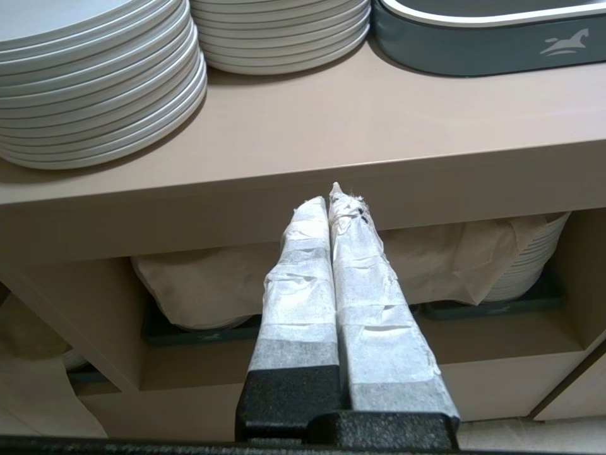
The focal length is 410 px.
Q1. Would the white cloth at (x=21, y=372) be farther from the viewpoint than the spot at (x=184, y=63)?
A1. Yes

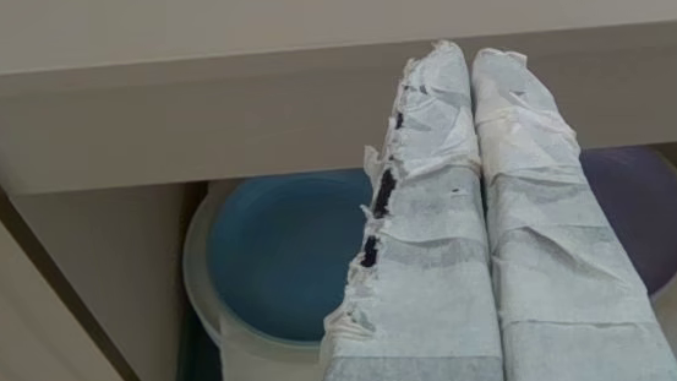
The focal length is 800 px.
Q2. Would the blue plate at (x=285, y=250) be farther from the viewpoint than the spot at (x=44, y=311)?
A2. Yes

